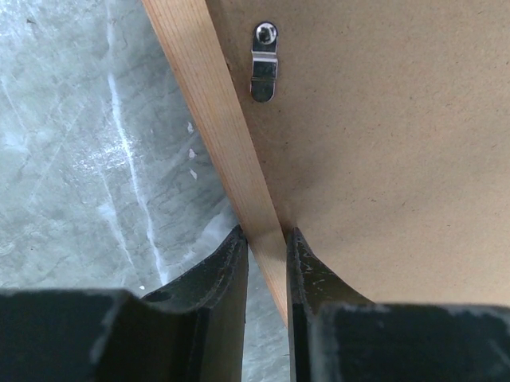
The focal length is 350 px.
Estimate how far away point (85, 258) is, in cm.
14.2
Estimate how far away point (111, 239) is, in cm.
14.0
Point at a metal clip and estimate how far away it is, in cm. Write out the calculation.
Pixel: (264, 36)
Edge pixels: (263, 102), (266, 22)
Apparent size = √((266 - 263)² + (102 - 22)²) = 80 px
True size ≈ 2.4 cm
Distance from the camera = focal length × true size / apparent size = 350 × 2.4 / 80 = 10.5 cm
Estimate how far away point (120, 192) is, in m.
0.128
